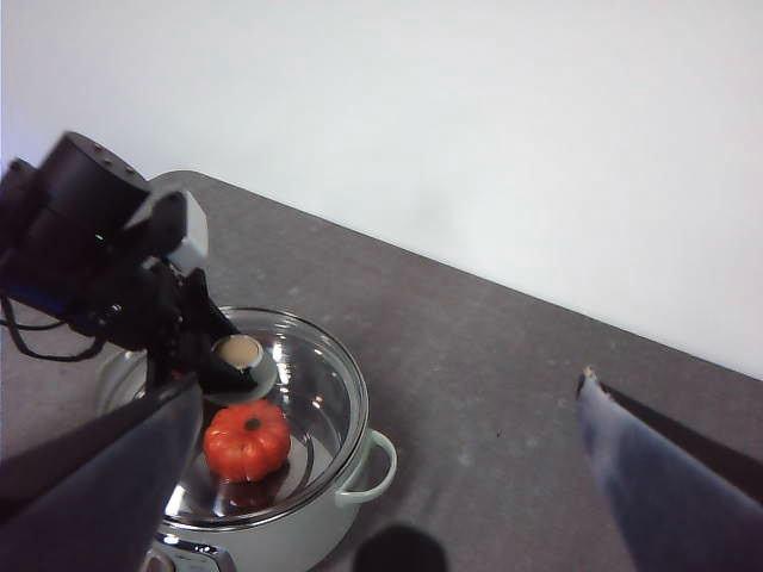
Along the gripper's pointing direction, the lid lies ahead of the fingertips by 14.8 inches.
Along the gripper's pointing direction, the orange pumpkin lies ahead of the fingertips by 11.9 inches.
Along the gripper's pointing direction, the pot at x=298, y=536 lies ahead of the fingertips by 8.8 inches.
To reach the pot, the hand has to go left.
The planar move that aligns the end effector with the orange pumpkin is 5.2 inches to the left and 9.6 inches down.
